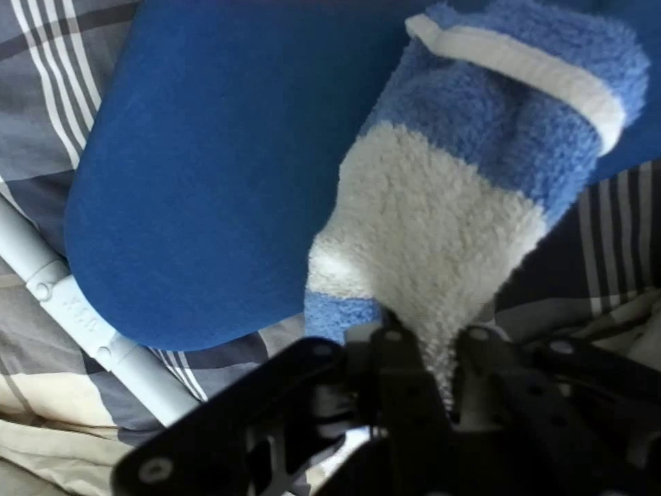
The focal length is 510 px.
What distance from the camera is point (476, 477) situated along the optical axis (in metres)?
0.079

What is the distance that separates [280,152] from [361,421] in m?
0.166

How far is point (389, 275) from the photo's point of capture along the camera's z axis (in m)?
0.146

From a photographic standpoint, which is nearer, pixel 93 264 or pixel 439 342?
pixel 439 342

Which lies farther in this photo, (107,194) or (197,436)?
(107,194)

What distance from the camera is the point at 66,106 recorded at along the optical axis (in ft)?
1.007

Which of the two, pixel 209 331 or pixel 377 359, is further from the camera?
pixel 209 331

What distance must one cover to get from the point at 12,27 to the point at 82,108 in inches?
2.35

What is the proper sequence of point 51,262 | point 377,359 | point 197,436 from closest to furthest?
point 197,436 < point 377,359 < point 51,262

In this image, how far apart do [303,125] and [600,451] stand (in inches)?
8.07

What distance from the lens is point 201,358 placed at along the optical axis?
0.345 m

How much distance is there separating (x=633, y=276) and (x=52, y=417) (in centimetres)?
42.3

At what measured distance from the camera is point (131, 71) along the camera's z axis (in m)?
0.261

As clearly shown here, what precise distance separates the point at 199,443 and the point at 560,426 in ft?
0.208

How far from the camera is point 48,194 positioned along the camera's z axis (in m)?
0.335

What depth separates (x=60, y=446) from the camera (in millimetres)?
387

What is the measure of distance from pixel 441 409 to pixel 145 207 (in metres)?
0.232

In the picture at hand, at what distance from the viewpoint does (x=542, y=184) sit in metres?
0.132

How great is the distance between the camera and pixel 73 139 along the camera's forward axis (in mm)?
314

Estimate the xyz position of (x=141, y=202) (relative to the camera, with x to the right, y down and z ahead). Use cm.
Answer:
(-10.6, -2.6, 28.2)

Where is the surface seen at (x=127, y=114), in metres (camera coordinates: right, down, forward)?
(-0.108, -0.071, 0.267)

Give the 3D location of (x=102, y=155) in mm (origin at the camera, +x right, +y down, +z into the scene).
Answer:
(-126, -51, 277)

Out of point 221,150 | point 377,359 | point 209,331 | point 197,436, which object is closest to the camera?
point 197,436
